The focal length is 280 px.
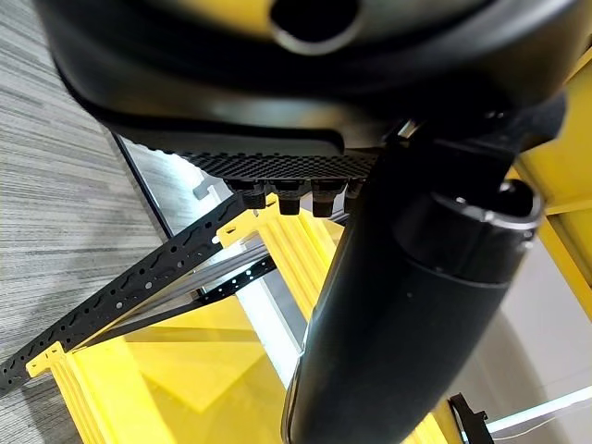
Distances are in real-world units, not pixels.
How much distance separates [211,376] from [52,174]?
0.69 meters

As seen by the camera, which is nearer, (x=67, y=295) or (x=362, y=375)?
(x=362, y=375)

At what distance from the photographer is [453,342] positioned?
0.06 m

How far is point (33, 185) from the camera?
0.68 meters

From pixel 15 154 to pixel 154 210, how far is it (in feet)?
1.45

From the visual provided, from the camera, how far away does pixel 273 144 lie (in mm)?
55

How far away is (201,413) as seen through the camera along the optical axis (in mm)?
481

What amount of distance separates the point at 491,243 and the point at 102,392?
1.705ft

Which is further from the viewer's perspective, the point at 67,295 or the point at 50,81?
the point at 50,81

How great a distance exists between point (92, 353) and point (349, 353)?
19.90 inches

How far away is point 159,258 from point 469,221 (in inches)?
15.03

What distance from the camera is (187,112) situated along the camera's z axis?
0.05 metres

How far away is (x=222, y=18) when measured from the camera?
0.04m

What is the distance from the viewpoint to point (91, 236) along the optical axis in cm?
76.7

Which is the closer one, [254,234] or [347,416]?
[347,416]

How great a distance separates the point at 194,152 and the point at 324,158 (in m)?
0.03

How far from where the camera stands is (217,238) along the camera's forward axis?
1.083ft

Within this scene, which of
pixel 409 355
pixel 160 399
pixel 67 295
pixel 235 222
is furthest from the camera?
pixel 67 295

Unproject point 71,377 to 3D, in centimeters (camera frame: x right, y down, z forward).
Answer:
(-32.7, 19.8, 38.1)

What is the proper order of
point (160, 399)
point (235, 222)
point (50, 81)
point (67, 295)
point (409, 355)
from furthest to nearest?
point (50, 81) → point (67, 295) → point (160, 399) → point (235, 222) → point (409, 355)

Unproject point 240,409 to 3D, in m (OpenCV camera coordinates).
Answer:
(-0.135, 0.343, 0.547)

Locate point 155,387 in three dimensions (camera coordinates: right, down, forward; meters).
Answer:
(-0.248, 0.248, 0.453)

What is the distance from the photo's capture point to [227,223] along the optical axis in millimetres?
327
